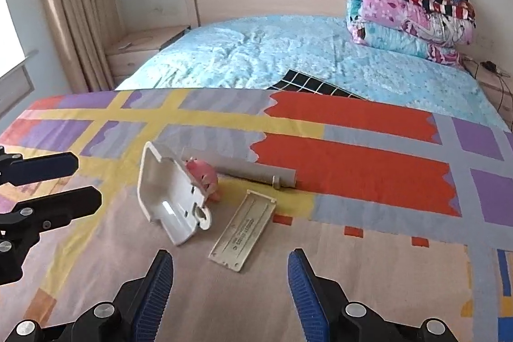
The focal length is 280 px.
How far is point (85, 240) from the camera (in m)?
0.171
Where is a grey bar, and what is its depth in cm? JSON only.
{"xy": [256, 171], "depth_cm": 17.8}
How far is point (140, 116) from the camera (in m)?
0.259
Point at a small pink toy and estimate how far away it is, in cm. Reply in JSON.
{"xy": [203, 176], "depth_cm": 16.3}
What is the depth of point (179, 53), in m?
1.031
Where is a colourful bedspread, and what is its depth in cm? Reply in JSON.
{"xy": [349, 240], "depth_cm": 14.8}
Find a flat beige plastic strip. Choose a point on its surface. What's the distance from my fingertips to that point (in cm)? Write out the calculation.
Where the fingertips would meet: at (236, 267), depth ~ 12.9 cm
Flat beige plastic strip: at (243, 230), depth ~ 16.2 cm
Ahead = object depth - fingertip depth = 16.2 - 12.9 = 3.3 cm
Right of the fingertips ~ 0.4 cm
Down from the fingertips ~ -1.3 cm
Distance = sqrt(ahead**2 + right**2 + down**2) = sqrt(3.3**2 + 0.4**2 + (-1.3)**2) = 3.6 cm
